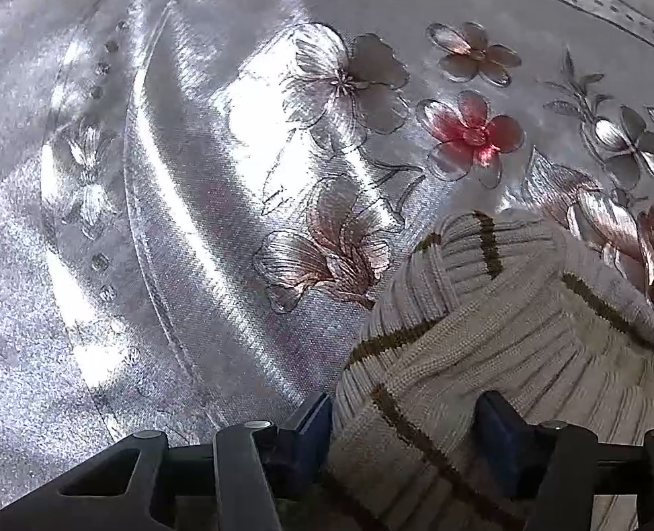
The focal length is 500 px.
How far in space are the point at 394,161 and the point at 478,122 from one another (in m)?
0.041

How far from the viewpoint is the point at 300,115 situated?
164mm

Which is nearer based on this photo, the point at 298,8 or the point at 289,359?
the point at 289,359

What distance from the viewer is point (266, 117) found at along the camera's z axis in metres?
0.162

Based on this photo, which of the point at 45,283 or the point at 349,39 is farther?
the point at 349,39

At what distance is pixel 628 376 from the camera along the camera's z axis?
0.419 feet

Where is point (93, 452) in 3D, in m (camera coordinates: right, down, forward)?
(-0.071, 0.053, 0.130)

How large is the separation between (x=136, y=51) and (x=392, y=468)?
162 millimetres

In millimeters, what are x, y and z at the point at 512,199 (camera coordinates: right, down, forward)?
(66, -24, 170)

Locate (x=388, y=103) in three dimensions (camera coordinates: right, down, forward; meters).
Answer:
(0.021, -0.058, 0.171)

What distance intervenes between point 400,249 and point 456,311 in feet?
0.115

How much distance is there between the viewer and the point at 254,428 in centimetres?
9.1

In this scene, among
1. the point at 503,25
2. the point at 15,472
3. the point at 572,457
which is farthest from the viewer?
the point at 503,25

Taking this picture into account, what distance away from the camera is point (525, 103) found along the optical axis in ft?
0.608

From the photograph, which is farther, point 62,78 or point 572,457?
point 62,78

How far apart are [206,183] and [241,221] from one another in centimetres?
1.8

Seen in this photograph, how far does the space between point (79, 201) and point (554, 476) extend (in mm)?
151

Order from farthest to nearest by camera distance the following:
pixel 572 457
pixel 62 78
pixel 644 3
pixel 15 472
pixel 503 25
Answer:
pixel 644 3
pixel 503 25
pixel 62 78
pixel 15 472
pixel 572 457

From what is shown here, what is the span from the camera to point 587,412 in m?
0.121

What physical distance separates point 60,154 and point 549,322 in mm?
163

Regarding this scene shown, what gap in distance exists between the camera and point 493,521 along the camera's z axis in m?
0.109

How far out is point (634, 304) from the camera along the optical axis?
13.3cm

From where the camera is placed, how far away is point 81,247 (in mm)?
145
